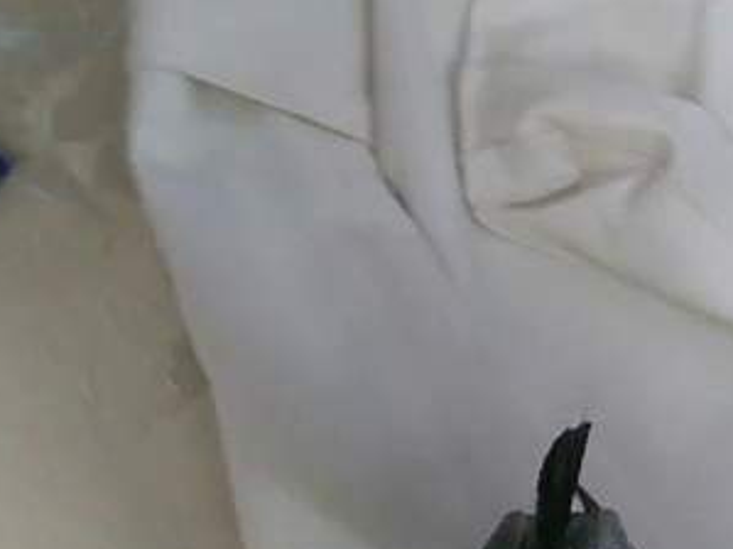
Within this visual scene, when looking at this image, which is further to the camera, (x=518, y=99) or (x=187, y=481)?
(x=187, y=481)

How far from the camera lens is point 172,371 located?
0.285 metres

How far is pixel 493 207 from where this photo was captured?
10.10 inches

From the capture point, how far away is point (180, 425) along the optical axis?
28.5 centimetres

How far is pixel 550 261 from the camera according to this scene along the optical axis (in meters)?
0.265

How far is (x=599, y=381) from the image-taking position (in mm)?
270

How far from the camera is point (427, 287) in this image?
0.252m

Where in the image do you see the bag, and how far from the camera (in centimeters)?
[650,126], 25.9 centimeters

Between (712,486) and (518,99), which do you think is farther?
(712,486)

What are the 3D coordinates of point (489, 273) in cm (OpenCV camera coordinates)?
(3.0, 0.0, 25.8)

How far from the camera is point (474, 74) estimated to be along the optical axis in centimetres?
25.5

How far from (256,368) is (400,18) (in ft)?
0.276

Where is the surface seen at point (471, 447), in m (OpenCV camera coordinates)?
(0.025, 0.041, 0.253)

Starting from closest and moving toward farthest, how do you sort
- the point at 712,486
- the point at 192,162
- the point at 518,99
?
the point at 192,162 < the point at 518,99 < the point at 712,486

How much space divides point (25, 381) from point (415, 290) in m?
0.095

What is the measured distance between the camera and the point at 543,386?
0.863 feet

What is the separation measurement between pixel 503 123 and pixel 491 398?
0.218 ft

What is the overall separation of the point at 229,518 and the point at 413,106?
120 millimetres
